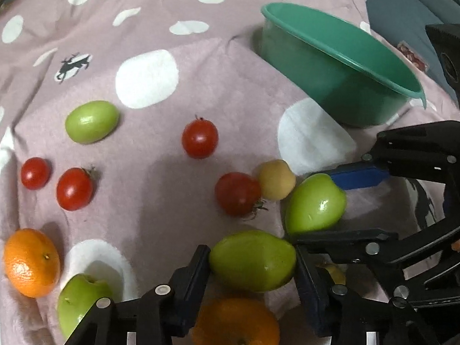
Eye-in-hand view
If you cut the picture in two and binned the half with the part of the basin located at (339,70), which half, right or left, did you bin? Right
If I poke the basin located at (339,70) on its right side, will it slide toward the centre of the photo? Yes
